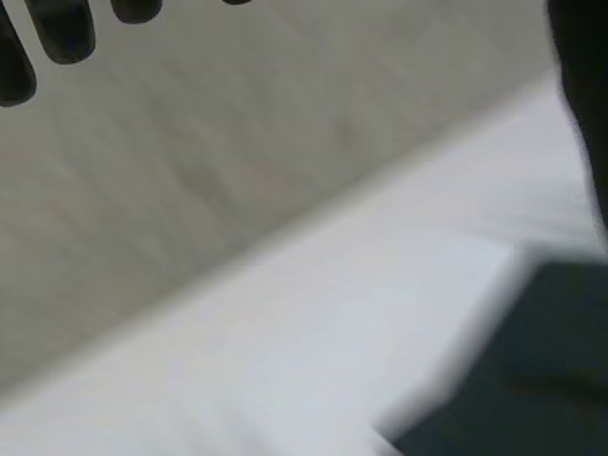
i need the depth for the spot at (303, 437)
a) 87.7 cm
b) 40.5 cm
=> b)
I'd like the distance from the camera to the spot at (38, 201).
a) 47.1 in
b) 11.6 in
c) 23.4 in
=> c)
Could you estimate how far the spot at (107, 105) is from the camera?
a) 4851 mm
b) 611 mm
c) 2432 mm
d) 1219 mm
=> b)
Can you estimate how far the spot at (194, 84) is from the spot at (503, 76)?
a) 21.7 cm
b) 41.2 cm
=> b)
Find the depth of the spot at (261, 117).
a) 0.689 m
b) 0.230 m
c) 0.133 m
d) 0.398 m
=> a)
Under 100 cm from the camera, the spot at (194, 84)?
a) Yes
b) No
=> a)
